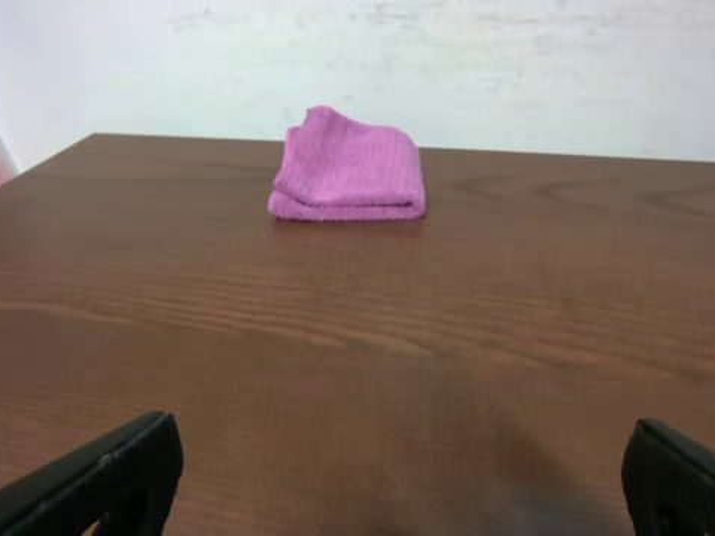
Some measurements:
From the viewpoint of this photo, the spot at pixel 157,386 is 323 millimetres away.
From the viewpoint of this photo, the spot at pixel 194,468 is 272 millimetres away.
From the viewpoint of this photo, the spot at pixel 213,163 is 615 millimetres away.
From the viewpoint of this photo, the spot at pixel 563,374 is 302 millimetres away.
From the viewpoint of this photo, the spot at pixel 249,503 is 252 millimetres away.
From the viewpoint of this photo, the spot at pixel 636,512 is 86 millimetres away.
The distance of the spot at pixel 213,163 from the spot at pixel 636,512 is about 602 millimetres.
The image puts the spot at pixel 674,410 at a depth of 272 millimetres.
